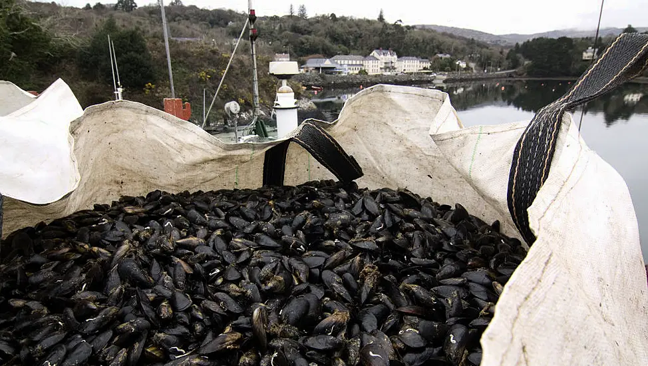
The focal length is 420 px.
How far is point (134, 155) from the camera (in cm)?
122.6
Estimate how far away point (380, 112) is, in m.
1.271
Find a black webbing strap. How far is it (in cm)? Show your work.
Location: (315, 149)
Edges: (265, 156), (352, 156)
Size in pixels = 352 - 265 = 87 px
True size ~ 25.0 cm
Distance = focal length * true size / size in pixels = 420 * 25.0 / 87 = 120.7 cm
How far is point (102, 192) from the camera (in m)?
1.210
